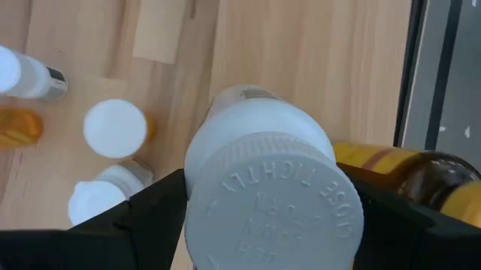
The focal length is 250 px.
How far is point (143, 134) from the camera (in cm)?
18.8
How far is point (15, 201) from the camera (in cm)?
23.2
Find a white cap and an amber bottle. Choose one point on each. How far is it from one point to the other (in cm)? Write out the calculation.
White cap: pixel (114, 121), depth: about 18.4 cm
Amber bottle: pixel (430, 176), depth: about 13.6 cm
Offset across the image: about 20.4 cm
Depth offset = 18.4 - 13.6 = 4.8 cm
Total distance = sqrt(offset across the image^2 + depth offset^2) = sqrt(20.4^2 + 4.8^2) = 21.0 cm
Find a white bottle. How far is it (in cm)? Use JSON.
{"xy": [274, 218], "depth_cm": 6.5}
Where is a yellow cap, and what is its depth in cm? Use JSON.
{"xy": [461, 206], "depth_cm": 11.6}
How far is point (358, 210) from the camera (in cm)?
6.7
